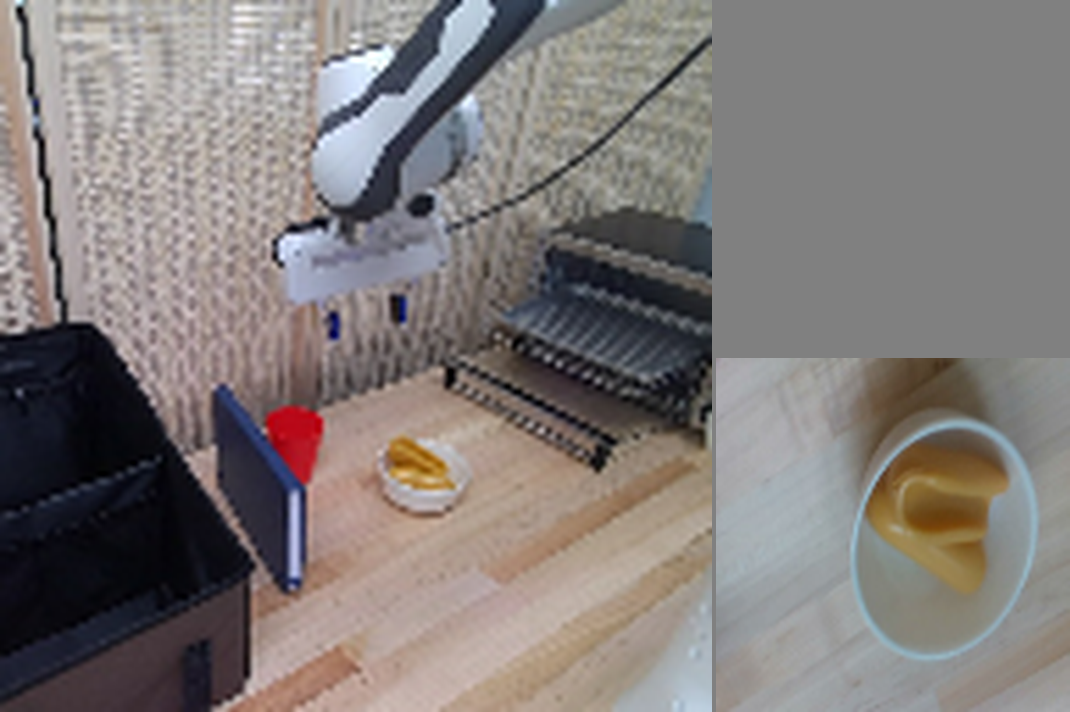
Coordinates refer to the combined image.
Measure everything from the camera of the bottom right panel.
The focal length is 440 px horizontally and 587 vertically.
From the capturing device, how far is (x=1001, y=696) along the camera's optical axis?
375 millimetres

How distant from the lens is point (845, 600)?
312mm

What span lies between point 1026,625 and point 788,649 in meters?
0.18

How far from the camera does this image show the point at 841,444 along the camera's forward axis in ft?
0.88

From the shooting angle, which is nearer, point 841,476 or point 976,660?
point 841,476

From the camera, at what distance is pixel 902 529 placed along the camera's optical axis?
25.4 cm

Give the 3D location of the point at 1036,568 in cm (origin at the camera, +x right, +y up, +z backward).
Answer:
(10.7, -1.9, -32.5)

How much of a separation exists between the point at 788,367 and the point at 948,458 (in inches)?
3.81

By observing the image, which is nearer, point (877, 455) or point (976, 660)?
point (877, 455)

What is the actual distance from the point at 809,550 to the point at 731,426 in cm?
7.6

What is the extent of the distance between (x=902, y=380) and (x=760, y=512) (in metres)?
0.11

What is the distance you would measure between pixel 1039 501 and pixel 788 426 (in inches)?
6.73

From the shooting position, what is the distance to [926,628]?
0.924 ft

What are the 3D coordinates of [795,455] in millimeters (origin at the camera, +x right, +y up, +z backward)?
(-58, 36, -265)

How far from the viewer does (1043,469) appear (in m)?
0.29

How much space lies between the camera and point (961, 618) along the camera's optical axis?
0.28 meters

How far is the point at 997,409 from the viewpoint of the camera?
271 millimetres

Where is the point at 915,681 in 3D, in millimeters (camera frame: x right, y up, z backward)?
(19, -89, -353)

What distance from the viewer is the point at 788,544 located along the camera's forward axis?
11.30 inches

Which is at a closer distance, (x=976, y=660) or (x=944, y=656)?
(x=944, y=656)

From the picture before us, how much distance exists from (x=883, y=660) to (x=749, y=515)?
133 millimetres
